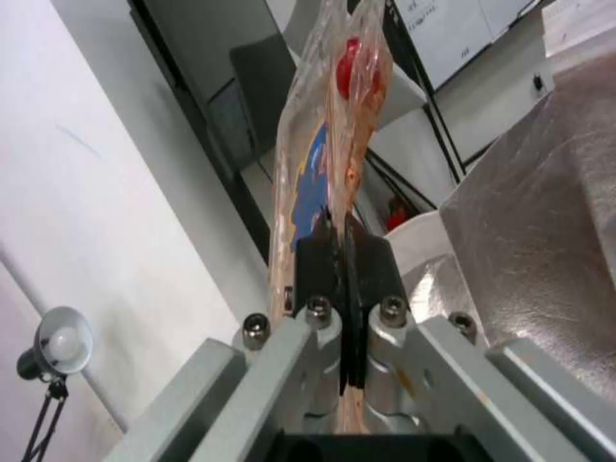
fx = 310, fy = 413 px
### which is deeper point (499, 67) or point (249, 389)
Tell me briefly.
It would be point (499, 67).

### which is deeper point (99, 162) or point (395, 193)
Tell me briefly.
It would be point (395, 193).

### What depth would a depth sensor at the camera report for point (117, 220)? No need to be exact. Tell me briefly.
It's about 0.77 m away.

### What depth would a depth sensor at the camera report for point (56, 410)? No need to be exact. Tell me briefly.
It's about 0.75 m away.

### need distance point (46, 423) to point (117, 220)
No need to be exact. Tell me briefly.
About 0.46 m, straight-line.

### How far is point (46, 423) from where the picture was taken? No need to be exact. Tell me briefly.
0.83 m, roughly.

### How far is it from point (499, 67) over to point (395, 193)? No need to be exact. Tell me briefly.
~1.05 m

